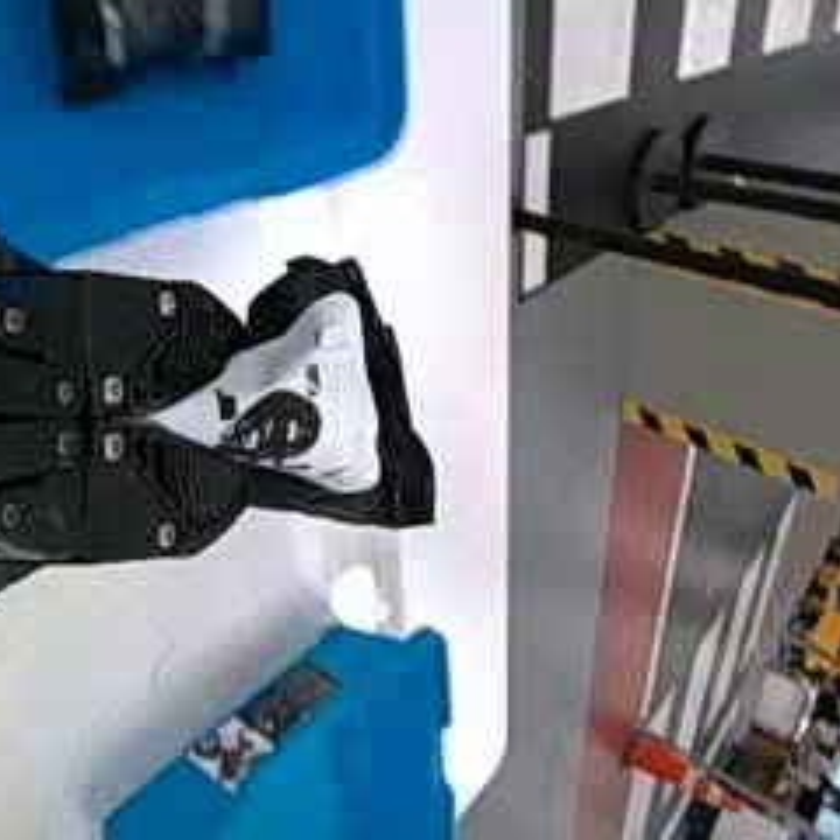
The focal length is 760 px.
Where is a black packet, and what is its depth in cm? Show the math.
Pixel: (124, 36)
Endpoints: (61, 52), (267, 52)
Span in the image = 267 − 61 = 206 px
True span ≈ 7.9 cm
Distance = focal length × true span ÷ span in the image = 760 × 7.9 ÷ 206 = 29.1 cm
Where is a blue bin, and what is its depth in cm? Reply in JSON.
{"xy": [334, 778], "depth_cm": 59.9}
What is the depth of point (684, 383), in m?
2.634
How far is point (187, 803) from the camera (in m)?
0.407
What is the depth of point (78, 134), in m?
0.268
